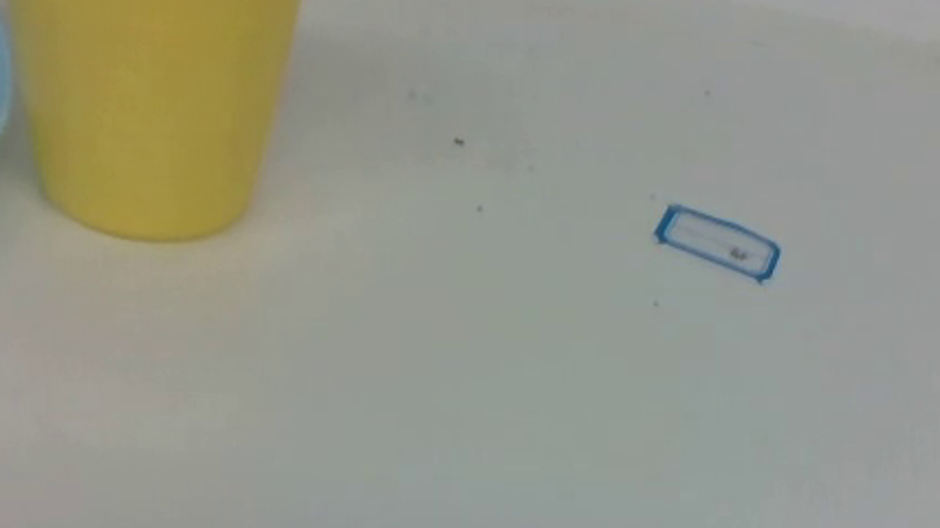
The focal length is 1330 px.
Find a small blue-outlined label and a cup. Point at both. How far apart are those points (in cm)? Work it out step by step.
Small blue-outlined label: pixel (718, 247), depth ≈ 38.8 cm
Cup: pixel (155, 69), depth ≈ 29.7 cm
Difference in the image plane ≈ 14.4 cm
Depth difference = 38.8 − 29.7 = 9.1 cm
Total distance = √(difference in the image plane² + depth difference²) = √(14.4² + 9.1²) = 17.0 cm
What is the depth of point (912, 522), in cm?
32.6
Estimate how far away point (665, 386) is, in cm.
33.9
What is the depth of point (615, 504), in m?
0.307
